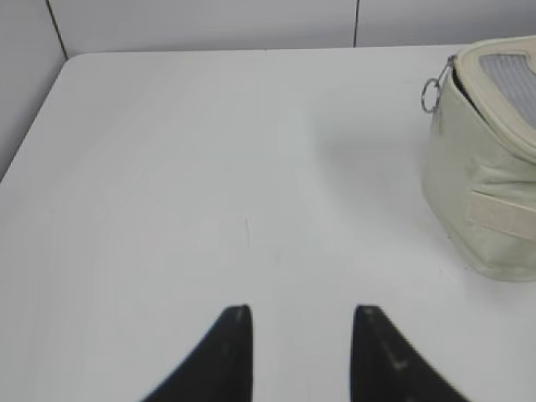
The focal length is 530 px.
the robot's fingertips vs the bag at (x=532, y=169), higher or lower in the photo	Lower
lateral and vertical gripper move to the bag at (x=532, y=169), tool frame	Right 6.5 inches, down 1.6 inches
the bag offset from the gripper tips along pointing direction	10.2 inches
